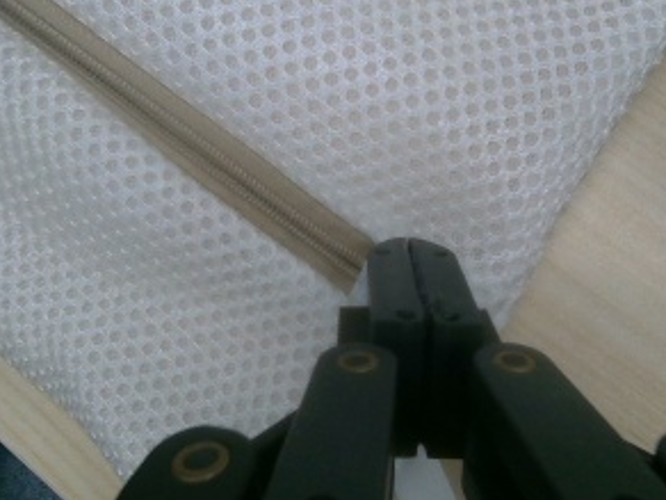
For this photo, is pixel 386,304 or pixel 302,60 closer to the camera?
pixel 386,304

From the camera, how far is pixel 158,311? A rough figure will do.
5 in

How far is pixel 427,49 from where the picture was taken? A rough figure will do.
4 in

Calculate the distance from pixel 345,300 to pixel 158,311. A rough figure will do.
2 in

Of pixel 345,300 and pixel 42,44, which lies nearer to the camera?
pixel 345,300

Please determine how far apart pixel 42,44 and pixel 427,49 are. A rough figure will do.
4 in

From where this photo was taken, how far away is pixel 354,122? A rough figure will do.
4 in

